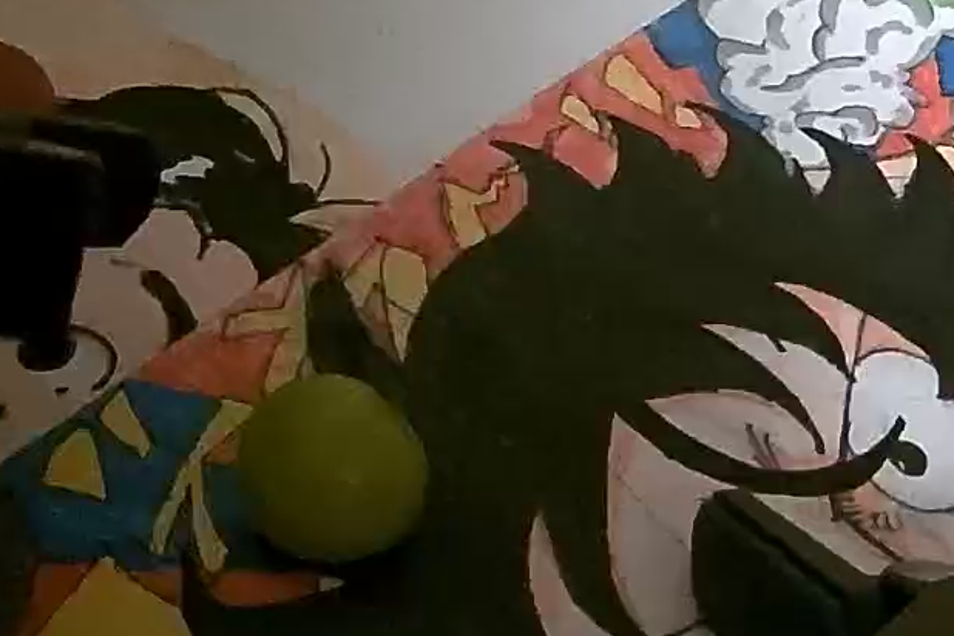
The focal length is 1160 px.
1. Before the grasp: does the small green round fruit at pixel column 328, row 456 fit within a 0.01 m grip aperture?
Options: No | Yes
No
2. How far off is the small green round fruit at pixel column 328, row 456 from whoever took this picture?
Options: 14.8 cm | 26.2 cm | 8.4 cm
14.8 cm
